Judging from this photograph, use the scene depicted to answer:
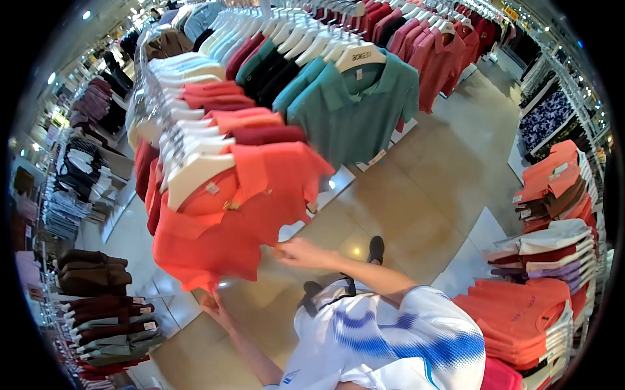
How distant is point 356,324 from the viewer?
32.2 cm

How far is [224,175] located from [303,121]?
0.215 metres

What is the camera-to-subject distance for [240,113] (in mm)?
367

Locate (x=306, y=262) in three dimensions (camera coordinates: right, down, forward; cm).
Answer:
(-2.3, 15.1, 45.5)

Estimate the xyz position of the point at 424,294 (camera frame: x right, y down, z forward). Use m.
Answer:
(0.199, 0.177, 0.300)

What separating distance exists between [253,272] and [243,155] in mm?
587

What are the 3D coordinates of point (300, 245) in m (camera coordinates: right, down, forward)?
(-0.036, 0.111, 0.458)

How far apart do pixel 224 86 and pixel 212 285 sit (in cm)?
52.1

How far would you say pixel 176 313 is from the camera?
4.370 ft

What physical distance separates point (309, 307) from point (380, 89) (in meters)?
0.650

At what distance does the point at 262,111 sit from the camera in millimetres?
389

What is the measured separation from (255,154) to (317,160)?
0.158 m

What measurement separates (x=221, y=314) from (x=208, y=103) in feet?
1.709

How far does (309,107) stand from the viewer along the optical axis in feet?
1.334

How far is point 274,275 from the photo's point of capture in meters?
1.337

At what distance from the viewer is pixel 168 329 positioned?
1.295 m

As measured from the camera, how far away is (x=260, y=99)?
41.5 cm

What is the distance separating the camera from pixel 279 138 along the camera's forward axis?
14.35 inches
